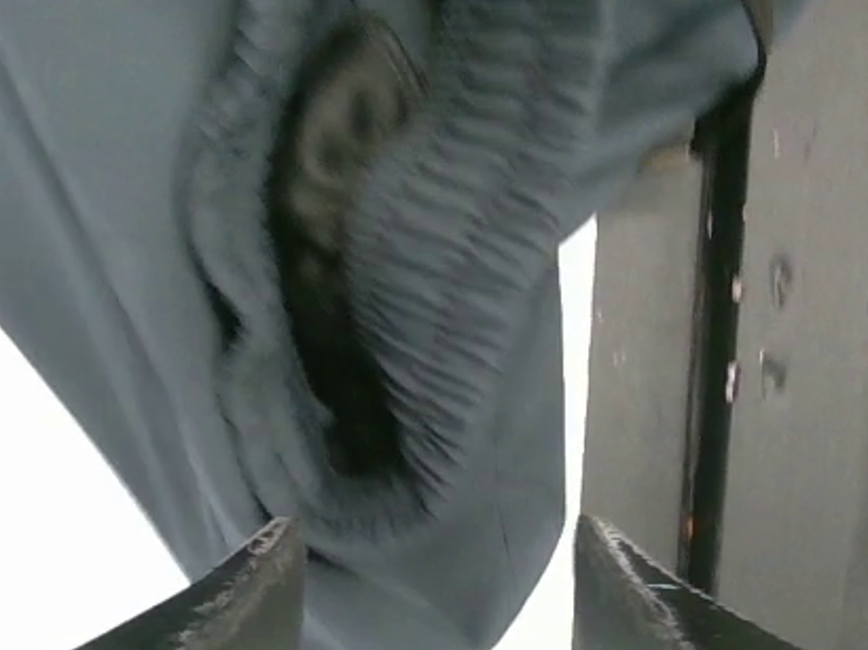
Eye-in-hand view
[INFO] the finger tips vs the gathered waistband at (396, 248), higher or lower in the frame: lower
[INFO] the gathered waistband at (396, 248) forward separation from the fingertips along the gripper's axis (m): 0.055
